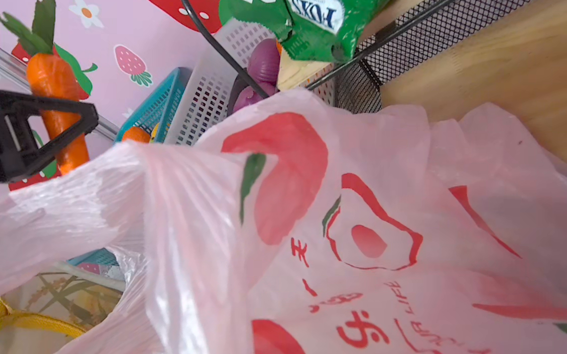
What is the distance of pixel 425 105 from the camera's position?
33.1cm

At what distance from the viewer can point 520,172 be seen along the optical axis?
239 millimetres

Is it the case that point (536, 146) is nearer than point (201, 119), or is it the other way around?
point (536, 146)

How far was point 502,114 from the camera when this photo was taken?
0.849ft

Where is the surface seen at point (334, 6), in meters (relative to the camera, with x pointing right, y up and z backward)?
(0.021, 0.069, -0.156)

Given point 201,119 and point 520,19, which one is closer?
point 520,19

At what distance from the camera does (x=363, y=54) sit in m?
0.179

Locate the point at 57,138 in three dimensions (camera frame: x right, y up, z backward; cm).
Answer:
(-20.1, 3.2, -27.9)

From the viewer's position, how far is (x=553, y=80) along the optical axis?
0.268 metres

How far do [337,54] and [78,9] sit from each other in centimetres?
63.7

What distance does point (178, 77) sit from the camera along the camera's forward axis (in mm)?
643

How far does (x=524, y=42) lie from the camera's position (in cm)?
29.7

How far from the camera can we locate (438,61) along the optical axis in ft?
1.132

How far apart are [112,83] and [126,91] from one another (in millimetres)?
33

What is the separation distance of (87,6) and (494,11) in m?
0.610

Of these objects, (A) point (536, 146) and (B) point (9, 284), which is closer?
(B) point (9, 284)

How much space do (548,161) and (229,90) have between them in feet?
1.505

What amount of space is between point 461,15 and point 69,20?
64.9 centimetres

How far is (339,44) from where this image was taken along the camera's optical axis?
15.8 centimetres

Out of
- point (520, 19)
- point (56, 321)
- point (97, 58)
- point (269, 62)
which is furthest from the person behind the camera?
point (97, 58)

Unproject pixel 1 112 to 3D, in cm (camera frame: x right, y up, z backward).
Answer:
(-22.3, 4.9, -24.4)

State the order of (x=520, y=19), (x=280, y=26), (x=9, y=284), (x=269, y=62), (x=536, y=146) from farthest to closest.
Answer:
(x=269, y=62) > (x=520, y=19) > (x=536, y=146) > (x=280, y=26) > (x=9, y=284)

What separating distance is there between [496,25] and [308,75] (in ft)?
0.706
